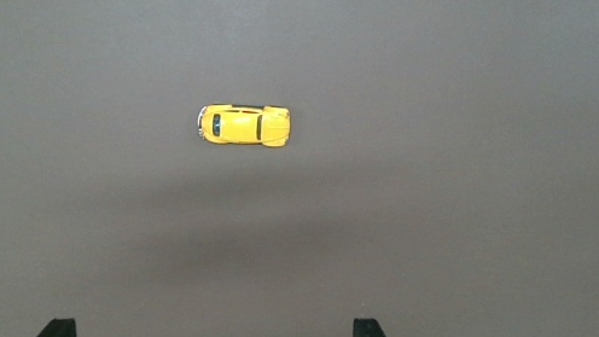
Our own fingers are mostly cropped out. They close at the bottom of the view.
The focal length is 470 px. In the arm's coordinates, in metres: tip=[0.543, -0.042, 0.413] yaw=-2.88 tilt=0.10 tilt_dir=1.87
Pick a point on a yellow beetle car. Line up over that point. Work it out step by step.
Yellow beetle car: pixel (222, 122)
Going straight down, the gripper lands at: (236, 141)
Error right in the picture ≈ -0.015 m
Error up in the picture ≈ 0.023 m
Picture right, in the arm's axes = (cos(yaw), sin(yaw)) = (cos(-2.88), sin(-2.88)) = (-0.966, -0.259)
Picture up, in the arm's axes = (-sin(yaw), cos(yaw)) = (0.259, -0.966)
Move = error right × picture right + error up × picture up = -0.015 × (-0.966, -0.259) + 0.023 × (0.259, -0.966) = (0.020, -0.018) m
Goal = tip + move = (0.543, -0.042) + (0.020, -0.018) = (0.563, -0.060) m
Length of the move = √(0.020² + (-0.018)²) = 0.027 m
Lined up before moving (within 0.02 m)? 0.027 ≥ 0.02, so no
